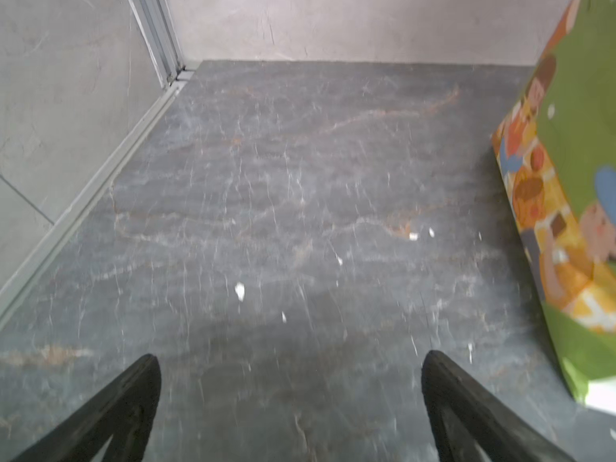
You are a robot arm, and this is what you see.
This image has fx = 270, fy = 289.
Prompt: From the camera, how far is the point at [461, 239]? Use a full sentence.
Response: The camera sees the point at [461, 239] at a depth of 20.2 cm.

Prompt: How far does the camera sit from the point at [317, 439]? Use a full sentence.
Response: The distance between the lens and the point at [317, 439] is 13.6 cm.

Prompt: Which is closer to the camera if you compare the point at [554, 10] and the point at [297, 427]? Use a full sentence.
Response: When the point at [554, 10] and the point at [297, 427] are compared by distance to the camera, the closer is the point at [297, 427].

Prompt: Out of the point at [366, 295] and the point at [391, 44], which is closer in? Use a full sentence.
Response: Of the point at [366, 295] and the point at [391, 44], the shallower in depth is the point at [366, 295].

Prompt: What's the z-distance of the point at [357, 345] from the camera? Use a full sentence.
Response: The camera is separated from the point at [357, 345] by 16.0 cm.

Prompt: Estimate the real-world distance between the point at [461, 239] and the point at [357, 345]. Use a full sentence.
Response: Going straight from the point at [461, 239] to the point at [357, 345] covers 10.8 cm.

